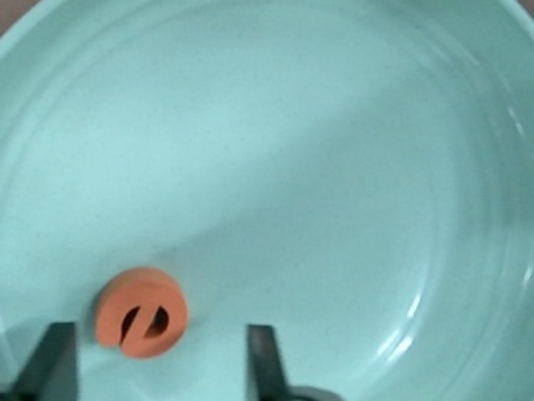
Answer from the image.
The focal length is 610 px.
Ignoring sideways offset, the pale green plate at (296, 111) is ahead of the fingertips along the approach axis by 2 centimeters.
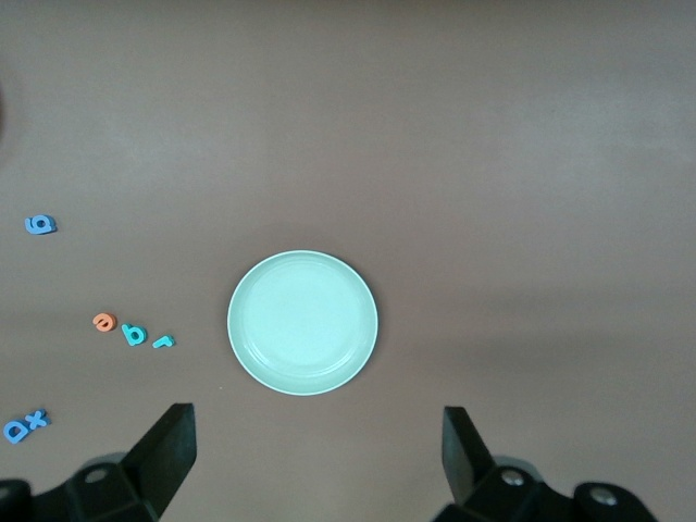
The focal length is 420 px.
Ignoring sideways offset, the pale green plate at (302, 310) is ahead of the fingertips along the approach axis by 41 centimeters.
